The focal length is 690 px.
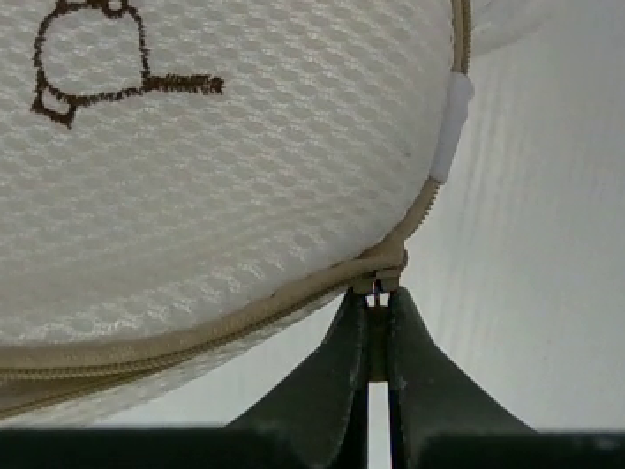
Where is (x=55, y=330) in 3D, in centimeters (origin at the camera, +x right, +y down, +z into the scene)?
(-4.6, 1.7, 13.2)

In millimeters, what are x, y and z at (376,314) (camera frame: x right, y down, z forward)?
(12, 15, 129)

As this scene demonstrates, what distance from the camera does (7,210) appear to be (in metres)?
0.138

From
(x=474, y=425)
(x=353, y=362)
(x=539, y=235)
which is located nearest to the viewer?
(x=474, y=425)

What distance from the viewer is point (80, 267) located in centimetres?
13.6

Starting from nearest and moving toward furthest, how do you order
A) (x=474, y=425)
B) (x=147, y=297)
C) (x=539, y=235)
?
(x=474, y=425) < (x=147, y=297) < (x=539, y=235)

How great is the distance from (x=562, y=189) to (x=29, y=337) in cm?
16.8

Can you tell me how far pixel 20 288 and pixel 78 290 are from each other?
0.42 inches

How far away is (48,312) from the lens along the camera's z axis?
0.437ft

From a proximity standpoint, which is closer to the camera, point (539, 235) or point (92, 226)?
point (92, 226)

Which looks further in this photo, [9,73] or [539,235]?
[539,235]

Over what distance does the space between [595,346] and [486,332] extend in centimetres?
4.1

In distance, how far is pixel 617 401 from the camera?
0.247 metres

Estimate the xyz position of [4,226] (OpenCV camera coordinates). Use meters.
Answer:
(-0.058, -0.002, 0.138)

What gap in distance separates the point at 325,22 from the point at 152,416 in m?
0.171

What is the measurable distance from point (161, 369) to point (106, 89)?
5.6 centimetres

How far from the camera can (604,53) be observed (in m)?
0.211

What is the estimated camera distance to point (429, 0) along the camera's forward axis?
0.460 ft

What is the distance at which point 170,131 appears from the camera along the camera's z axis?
13.8cm

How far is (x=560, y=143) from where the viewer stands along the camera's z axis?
220 mm

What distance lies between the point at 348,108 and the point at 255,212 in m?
0.028

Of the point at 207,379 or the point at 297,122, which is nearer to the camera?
the point at 297,122

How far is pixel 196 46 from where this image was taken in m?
0.139
